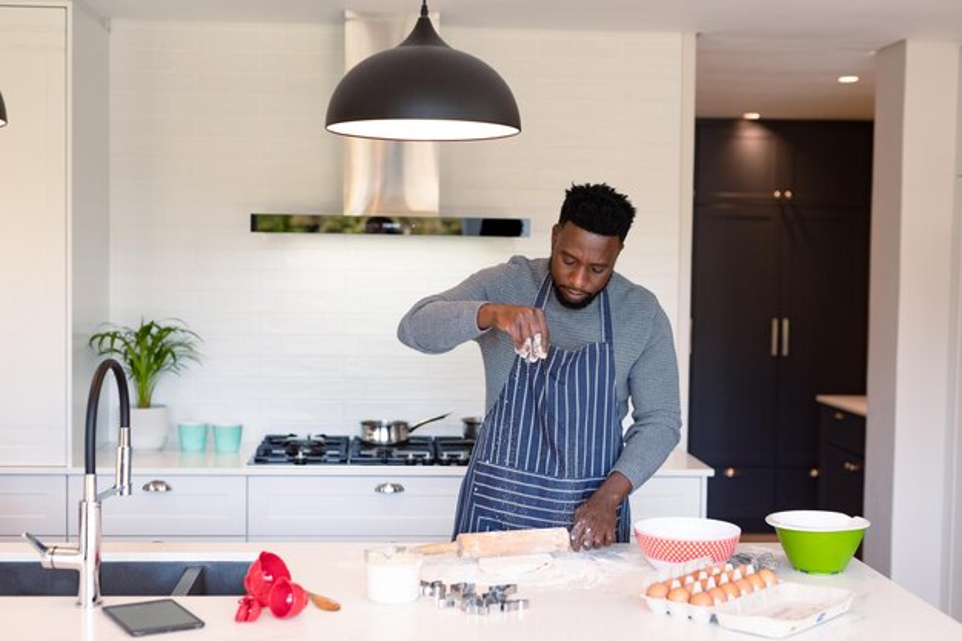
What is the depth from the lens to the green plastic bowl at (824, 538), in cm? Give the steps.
Opposite edges: (765, 519), (869, 525)
Real size across the view ≈ 20.4 cm
Apparent size = √((869 − 765)² + (525 − 519)²) = 104 px
Focal length ≈ 1250 px
Depth = focal length × real size / apparent size = 1250 × 20.4 / 104 = 245.2 cm
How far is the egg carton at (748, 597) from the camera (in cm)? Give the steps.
Opposite edges: (658, 581), (832, 619)
Real size across the view ≈ 30.6 cm
Apparent size = √((832 − 658)² + (619 − 581)²) = 178 px
Depth = focal length × real size / apparent size = 1250 × 30.6 / 178 = 214.9 cm
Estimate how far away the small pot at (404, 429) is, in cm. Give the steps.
Opposite edges: (360, 423), (450, 415)
Real size across the view ≈ 31.6 cm
Apparent size = √((450 − 360)² + (423 − 415)²) = 90 px
Depth = focal length × real size / apparent size = 1250 × 31.6 / 90 = 438.9 cm
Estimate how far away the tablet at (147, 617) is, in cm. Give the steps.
Opposite edges: (102, 608), (204, 625)
Real size across the view ≈ 17.2 cm
Apparent size = √((204 − 102)² + (625 − 608)²) = 103 px
Depth = focal length × real size / apparent size = 1250 × 17.2 / 103 = 208.7 cm
